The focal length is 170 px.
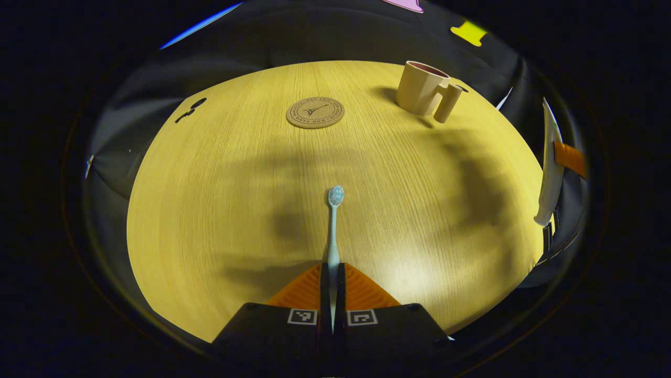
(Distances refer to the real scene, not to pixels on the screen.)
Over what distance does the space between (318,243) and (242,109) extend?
286mm

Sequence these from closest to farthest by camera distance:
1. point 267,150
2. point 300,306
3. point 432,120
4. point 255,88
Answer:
point 300,306
point 267,150
point 432,120
point 255,88

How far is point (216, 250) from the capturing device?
13.9 cm

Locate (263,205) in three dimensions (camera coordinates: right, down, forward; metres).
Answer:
(-0.074, 0.014, 0.163)

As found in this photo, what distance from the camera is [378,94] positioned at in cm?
24.9

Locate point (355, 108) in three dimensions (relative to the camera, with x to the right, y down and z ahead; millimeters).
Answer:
(31, -149, 229)

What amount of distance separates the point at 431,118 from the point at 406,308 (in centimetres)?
29.1

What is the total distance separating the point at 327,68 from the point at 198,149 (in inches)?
13.91

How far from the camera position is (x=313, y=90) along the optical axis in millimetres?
255

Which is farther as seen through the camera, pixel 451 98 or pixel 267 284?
pixel 451 98

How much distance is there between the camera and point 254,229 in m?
0.152

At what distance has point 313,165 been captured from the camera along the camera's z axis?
0.183 meters

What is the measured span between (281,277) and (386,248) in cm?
10.4

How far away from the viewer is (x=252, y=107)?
9.29 inches

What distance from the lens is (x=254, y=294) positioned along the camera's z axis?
12.3 centimetres

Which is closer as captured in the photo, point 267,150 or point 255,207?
point 255,207

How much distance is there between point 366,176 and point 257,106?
0.781 ft

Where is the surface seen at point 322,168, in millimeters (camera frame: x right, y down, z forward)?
(-14, -31, 182)

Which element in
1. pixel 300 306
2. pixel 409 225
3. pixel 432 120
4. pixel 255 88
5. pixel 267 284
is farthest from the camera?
pixel 255 88

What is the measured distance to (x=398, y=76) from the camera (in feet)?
0.937

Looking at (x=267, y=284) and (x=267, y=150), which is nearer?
(x=267, y=284)

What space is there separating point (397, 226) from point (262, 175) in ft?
0.519

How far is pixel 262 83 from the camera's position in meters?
0.279
